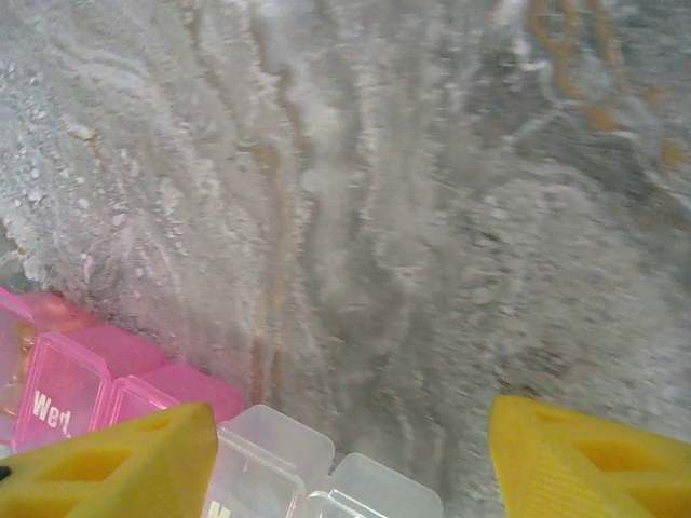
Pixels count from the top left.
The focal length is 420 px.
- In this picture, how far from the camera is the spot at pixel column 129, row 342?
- about 12.6 centimetres
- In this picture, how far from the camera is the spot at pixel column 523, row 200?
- about 9.3 centimetres
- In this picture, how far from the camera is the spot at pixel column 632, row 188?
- about 8.6 centimetres
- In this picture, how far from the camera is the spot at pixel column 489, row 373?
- about 9.7 centimetres
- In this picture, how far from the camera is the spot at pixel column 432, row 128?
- about 9.9 centimetres
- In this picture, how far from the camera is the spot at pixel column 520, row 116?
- about 9.3 centimetres
